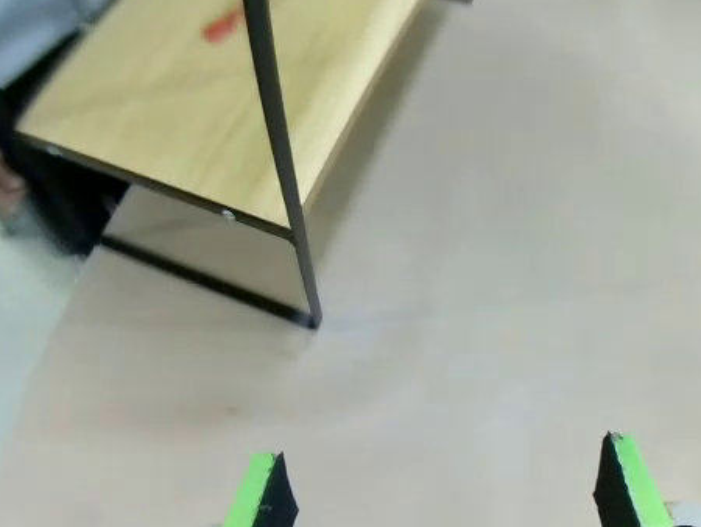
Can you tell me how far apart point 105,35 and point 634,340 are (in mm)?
462

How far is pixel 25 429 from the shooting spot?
15.20 inches

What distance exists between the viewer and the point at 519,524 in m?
0.364

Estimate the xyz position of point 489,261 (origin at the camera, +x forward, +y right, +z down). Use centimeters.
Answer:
(44.8, 11.2, -0.2)

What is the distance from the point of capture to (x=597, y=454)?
0.383m

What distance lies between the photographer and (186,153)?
0.298 m

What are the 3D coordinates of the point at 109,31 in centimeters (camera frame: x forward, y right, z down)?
(33.9, -16.5, -15.7)

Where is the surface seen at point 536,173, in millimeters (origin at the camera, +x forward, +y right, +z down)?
(482, 165, -81)

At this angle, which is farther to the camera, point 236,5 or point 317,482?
point 317,482

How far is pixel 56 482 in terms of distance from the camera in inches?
14.59

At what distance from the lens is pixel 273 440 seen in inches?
15.34

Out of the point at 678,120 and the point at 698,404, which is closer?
the point at 698,404

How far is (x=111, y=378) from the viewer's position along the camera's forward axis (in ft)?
1.328

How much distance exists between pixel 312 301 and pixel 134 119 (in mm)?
161

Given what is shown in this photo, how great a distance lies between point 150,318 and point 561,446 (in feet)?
1.084

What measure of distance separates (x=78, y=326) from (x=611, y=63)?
1.902 feet

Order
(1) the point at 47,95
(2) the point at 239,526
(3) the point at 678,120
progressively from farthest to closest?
(3) the point at 678,120
(1) the point at 47,95
(2) the point at 239,526

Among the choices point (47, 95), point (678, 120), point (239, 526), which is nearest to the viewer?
point (239, 526)

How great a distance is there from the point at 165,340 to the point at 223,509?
134 mm

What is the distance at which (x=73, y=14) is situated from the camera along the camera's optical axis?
538 mm

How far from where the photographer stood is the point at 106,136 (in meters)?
0.303

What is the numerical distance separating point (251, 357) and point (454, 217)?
199 millimetres

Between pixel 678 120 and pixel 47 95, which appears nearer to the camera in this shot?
pixel 47 95
